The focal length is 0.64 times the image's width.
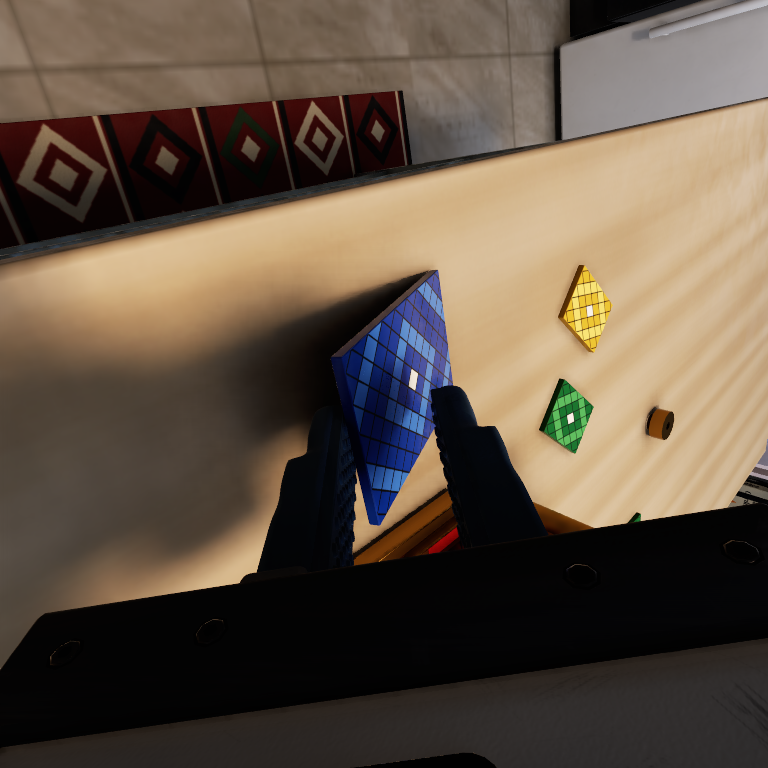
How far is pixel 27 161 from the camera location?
2.541 ft

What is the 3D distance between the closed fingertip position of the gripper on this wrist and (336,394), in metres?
0.042

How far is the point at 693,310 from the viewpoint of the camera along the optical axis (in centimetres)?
44.4

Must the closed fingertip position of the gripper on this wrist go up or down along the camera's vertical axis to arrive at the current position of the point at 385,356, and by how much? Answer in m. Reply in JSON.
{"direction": "up", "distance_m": 0.022}

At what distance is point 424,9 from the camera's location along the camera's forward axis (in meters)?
1.211

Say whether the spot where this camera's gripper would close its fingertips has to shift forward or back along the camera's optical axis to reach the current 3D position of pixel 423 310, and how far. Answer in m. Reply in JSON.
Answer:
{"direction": "forward", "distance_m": 0.037}

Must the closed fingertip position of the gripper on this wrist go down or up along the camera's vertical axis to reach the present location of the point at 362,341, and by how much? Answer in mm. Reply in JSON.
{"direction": "up", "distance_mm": 25}

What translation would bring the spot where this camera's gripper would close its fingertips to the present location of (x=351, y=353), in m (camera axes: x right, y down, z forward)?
(-0.012, -0.021, -0.019)

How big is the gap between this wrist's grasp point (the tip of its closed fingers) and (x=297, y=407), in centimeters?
4.3

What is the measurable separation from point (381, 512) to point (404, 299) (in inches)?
2.97

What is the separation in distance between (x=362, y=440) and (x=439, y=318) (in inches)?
3.44

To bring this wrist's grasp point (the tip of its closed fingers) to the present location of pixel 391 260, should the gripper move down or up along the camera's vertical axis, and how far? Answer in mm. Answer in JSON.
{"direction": "up", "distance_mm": 63}

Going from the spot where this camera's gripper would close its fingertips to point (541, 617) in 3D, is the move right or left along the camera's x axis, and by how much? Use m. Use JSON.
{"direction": "right", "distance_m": 0.017}

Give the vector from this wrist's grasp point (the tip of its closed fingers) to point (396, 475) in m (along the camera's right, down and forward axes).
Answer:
(0.002, 0.019, 0.013)

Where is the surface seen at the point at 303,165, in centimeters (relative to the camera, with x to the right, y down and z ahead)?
(-17.3, -46.9, 108.0)

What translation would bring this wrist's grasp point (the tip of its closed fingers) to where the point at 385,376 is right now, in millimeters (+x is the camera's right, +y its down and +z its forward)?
(-2, -15, 4)

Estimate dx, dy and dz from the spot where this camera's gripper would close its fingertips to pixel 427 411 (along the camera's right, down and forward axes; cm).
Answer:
(1.5, -0.1, 4.3)

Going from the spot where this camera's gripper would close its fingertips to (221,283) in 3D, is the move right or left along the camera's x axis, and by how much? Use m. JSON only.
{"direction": "left", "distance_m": 0.054}

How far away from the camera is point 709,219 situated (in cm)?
42.5

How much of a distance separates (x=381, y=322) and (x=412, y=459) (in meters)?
0.057
